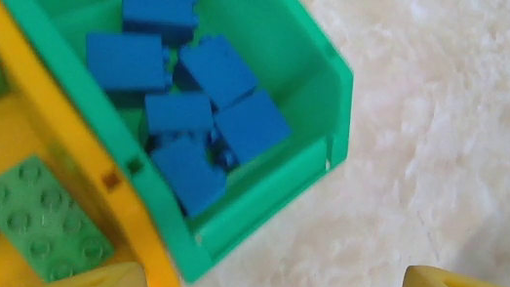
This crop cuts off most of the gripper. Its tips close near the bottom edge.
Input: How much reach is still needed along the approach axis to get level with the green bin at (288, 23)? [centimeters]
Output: 13.9
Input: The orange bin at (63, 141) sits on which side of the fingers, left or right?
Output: left
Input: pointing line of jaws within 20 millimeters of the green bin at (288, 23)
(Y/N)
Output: N
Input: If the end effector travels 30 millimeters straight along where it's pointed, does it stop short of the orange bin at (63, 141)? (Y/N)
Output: Y
